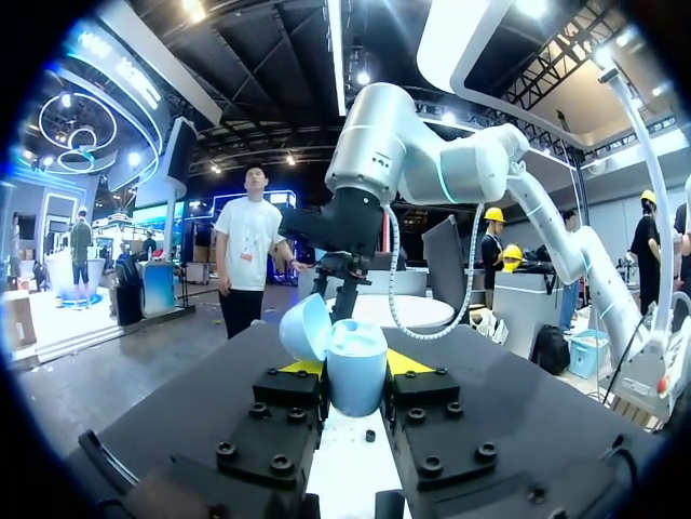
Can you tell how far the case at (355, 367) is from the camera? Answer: 3.3 inches
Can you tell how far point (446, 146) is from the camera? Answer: 10.7 inches
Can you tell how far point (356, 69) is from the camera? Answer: 80.5 inches
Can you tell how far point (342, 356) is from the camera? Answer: 3.3 inches
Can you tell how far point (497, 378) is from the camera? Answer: 12.1 inches
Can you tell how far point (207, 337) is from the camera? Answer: 78.5 inches
